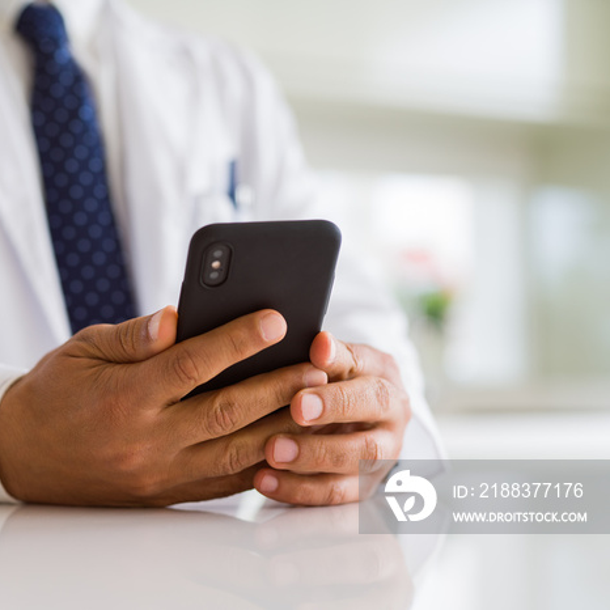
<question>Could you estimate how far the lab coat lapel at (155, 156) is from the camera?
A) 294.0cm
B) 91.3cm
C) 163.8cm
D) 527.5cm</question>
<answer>B</answer>
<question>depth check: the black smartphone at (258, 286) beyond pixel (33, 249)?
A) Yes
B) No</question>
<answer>B</answer>
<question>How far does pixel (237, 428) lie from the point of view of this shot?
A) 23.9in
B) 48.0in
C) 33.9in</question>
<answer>A</answer>
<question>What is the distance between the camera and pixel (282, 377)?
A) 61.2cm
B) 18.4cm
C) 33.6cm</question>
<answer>A</answer>
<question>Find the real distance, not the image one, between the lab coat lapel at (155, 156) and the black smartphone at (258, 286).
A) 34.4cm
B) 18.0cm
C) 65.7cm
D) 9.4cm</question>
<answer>A</answer>
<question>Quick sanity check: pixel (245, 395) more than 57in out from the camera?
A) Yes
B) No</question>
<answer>B</answer>
